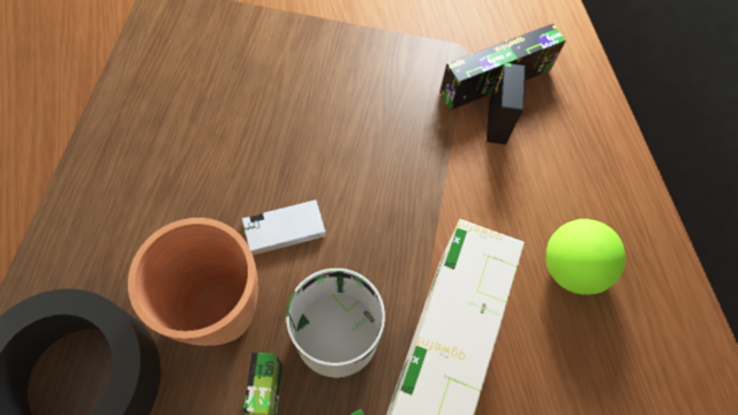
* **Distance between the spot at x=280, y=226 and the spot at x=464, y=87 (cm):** 19 cm
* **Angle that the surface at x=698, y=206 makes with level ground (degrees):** 90°
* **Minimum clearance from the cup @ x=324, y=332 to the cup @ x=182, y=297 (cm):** 2 cm
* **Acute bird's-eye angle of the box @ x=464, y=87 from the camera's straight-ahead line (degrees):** 60°
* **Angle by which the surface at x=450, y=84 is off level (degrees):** 90°
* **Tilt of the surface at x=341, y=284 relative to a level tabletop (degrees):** 89°
